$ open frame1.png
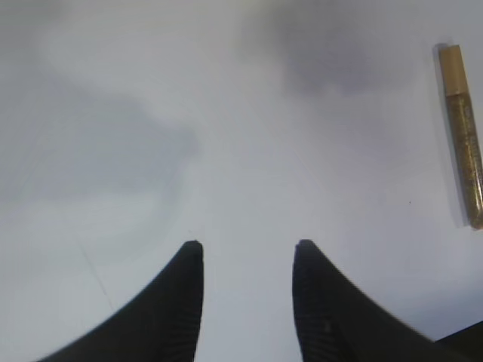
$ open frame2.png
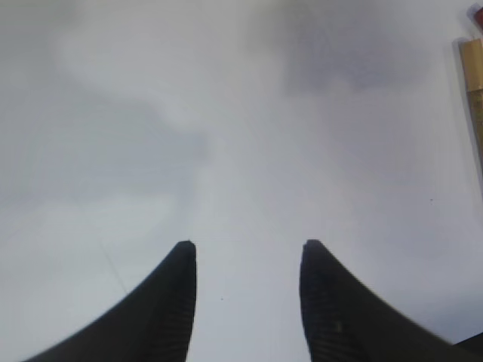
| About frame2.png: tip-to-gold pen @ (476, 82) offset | 0.150 m to the right / 0.038 m up / 0.149 m forward. |
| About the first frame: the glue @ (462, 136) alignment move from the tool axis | 0.147 m to the right / 0.002 m up. |
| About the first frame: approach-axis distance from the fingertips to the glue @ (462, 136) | 0.146 m. |
